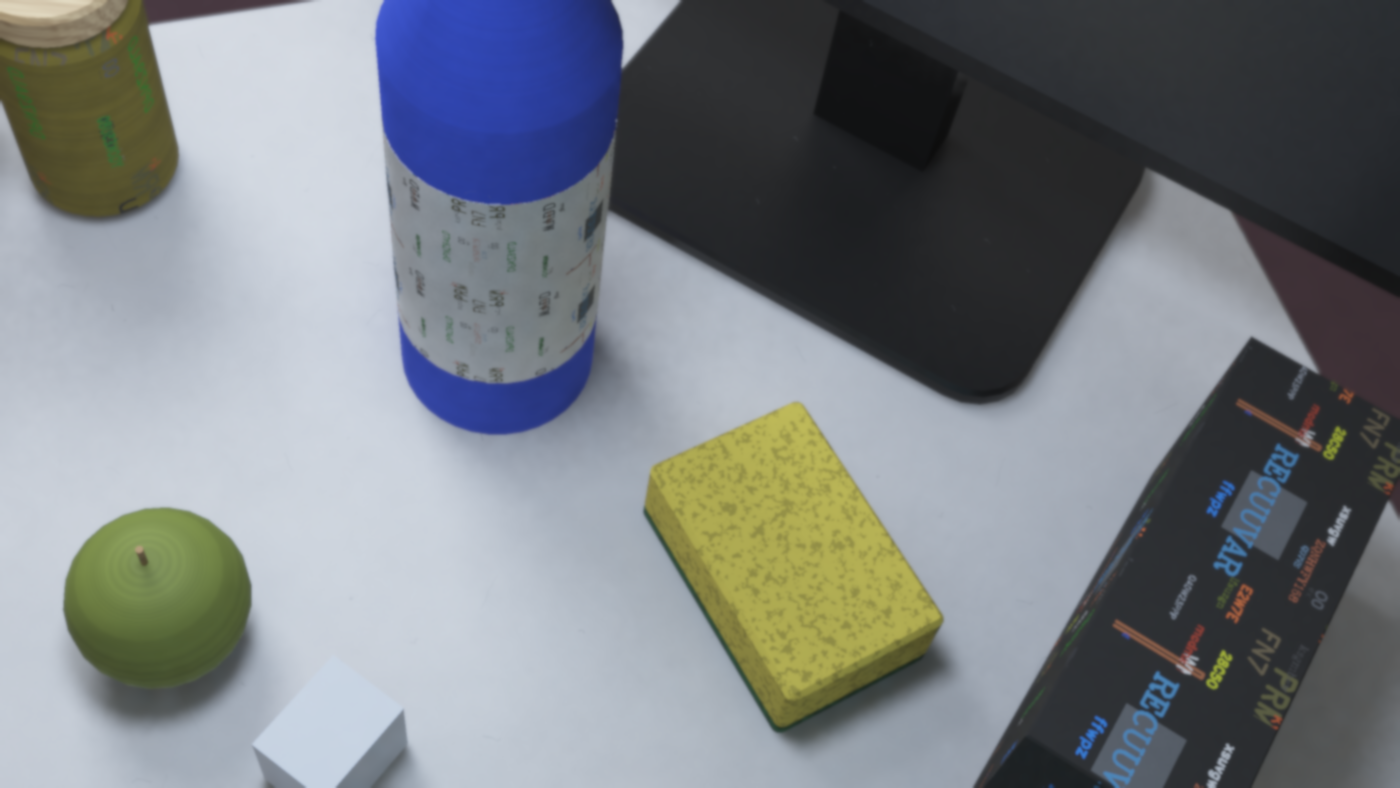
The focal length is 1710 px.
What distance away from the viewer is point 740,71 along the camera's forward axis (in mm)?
760

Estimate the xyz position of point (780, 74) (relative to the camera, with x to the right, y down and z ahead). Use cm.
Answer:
(3.6, -14.2, 76.1)

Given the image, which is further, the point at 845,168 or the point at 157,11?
the point at 157,11

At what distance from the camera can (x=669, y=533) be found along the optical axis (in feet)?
2.081

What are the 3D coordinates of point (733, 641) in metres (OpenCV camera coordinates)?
(0.012, 0.089, 0.616)

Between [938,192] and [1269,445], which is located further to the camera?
[938,192]

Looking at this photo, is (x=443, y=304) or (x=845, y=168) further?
(x=845, y=168)

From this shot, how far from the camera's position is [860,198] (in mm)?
731

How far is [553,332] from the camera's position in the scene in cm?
61.5

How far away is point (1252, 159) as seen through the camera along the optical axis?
62.5 cm

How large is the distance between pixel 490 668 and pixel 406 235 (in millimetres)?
160

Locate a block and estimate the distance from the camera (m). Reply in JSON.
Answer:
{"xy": [332, 733], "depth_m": 0.564}

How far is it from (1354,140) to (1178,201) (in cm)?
16.8

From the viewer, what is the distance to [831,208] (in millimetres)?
727

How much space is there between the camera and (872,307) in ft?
2.308

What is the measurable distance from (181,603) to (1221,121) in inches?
15.74

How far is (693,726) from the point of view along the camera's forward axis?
0.616 m

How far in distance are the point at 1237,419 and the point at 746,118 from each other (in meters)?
0.265
